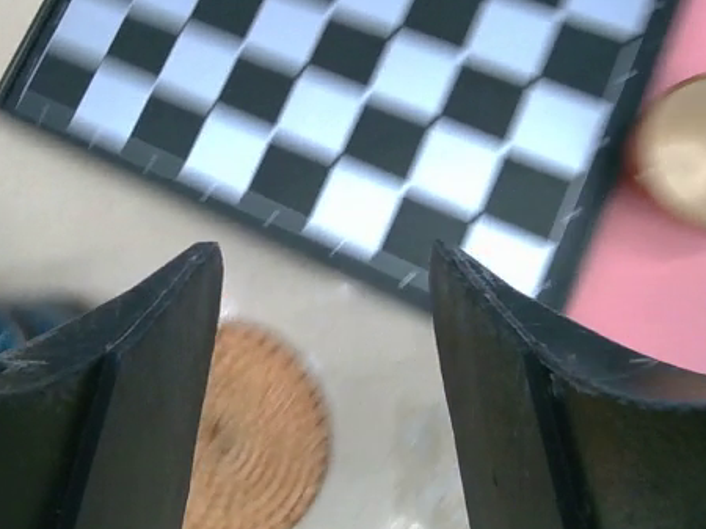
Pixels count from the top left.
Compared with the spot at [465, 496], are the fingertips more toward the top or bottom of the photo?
Top.
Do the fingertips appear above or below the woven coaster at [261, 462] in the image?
Above.
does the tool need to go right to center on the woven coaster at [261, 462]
No.
